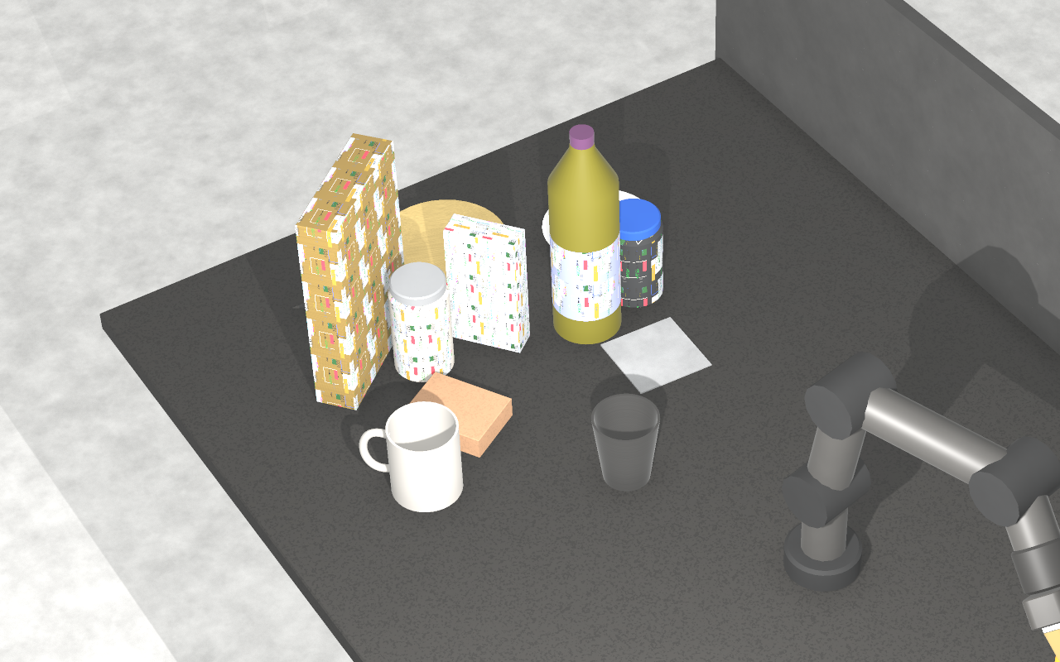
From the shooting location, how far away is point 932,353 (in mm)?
3440

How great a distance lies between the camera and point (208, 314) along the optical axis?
11.629ft

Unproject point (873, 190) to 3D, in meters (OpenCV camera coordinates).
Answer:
(0.464, -0.190, 3.676)

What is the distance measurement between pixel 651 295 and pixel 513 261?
0.764 ft

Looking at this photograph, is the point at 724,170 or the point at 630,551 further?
the point at 724,170

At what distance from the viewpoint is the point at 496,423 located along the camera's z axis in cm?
334.6

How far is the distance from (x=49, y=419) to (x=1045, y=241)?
5.818 ft

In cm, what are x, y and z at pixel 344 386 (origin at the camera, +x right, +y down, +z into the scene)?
(-23.0, 6.8, 337.8)

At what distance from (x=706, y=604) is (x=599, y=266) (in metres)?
0.482

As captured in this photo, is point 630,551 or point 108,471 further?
point 108,471

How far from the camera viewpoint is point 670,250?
360.4 centimetres

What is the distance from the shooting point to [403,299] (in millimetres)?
3341

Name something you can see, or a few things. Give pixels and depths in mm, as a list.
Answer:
- box (350,268): 3275 mm
- mug (421,456): 3203 mm

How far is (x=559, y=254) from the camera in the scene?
339.1 cm

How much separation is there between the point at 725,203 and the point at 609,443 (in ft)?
1.874

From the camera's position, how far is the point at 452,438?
10.552ft

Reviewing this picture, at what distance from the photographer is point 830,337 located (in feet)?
11.381

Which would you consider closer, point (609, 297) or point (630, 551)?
point (630, 551)
